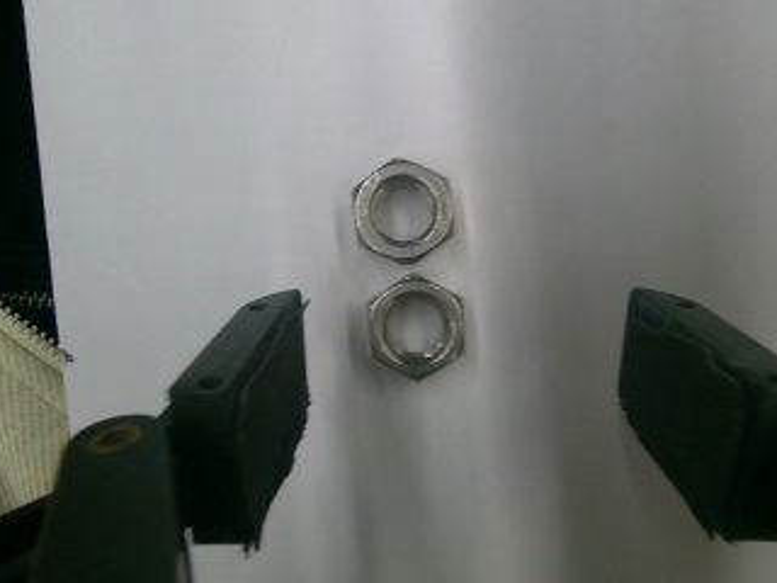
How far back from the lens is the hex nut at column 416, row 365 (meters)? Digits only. 0.120
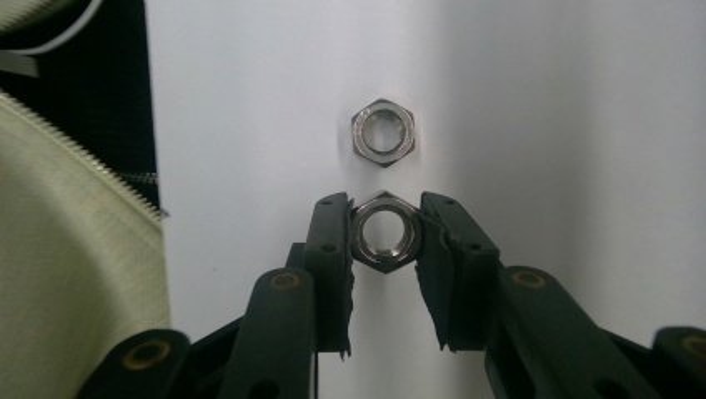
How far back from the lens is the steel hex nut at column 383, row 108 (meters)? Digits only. 0.124
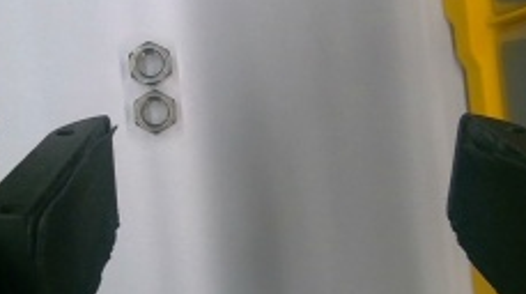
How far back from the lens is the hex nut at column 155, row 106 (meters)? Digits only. 0.266
